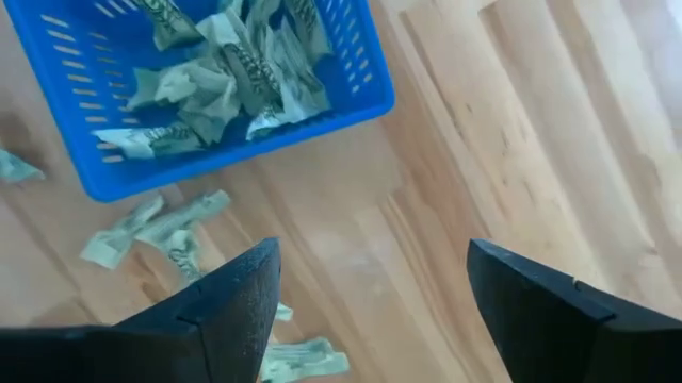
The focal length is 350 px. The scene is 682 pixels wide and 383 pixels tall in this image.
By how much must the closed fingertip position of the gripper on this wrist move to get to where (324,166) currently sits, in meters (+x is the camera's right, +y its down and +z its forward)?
(-0.024, -0.036, 0.116)

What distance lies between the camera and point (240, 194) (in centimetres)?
22.3

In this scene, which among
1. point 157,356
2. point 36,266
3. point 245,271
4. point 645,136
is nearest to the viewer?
point 157,356

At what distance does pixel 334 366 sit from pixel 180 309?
0.650 feet

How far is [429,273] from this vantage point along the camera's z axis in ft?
0.78

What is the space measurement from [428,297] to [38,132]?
27.2 cm

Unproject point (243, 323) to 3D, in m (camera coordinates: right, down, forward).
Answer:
(-0.023, 0.029, 0.076)

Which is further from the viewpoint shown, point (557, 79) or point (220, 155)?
point (557, 79)

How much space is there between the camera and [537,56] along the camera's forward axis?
0.23 meters

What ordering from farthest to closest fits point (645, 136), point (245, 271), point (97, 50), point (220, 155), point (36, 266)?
point (645, 136)
point (36, 266)
point (97, 50)
point (220, 155)
point (245, 271)

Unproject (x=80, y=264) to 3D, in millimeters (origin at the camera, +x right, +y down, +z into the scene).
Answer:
(-171, 46, 220)

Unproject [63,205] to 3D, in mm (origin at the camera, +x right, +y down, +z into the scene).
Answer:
(-178, 8, 215)

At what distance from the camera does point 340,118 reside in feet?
0.55

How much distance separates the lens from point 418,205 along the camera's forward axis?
0.762 ft

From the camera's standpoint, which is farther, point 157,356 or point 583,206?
point 583,206

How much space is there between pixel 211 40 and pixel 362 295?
0.592 feet

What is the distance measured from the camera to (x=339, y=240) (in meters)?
0.23

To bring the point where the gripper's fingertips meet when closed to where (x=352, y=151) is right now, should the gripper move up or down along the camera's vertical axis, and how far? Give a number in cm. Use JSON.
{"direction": "up", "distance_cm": 4.6}

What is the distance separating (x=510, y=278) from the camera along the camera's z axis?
3.23 inches

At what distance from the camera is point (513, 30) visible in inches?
8.80

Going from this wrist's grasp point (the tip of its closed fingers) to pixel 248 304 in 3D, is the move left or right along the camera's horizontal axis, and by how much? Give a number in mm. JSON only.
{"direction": "left", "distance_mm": 33}

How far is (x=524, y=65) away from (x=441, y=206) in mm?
108

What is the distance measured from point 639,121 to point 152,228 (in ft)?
1.09

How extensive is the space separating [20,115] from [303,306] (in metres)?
0.21

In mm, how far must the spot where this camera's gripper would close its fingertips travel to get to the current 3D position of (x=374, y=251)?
127

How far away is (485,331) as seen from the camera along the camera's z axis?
0.25 m

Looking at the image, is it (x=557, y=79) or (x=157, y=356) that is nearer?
(x=157, y=356)
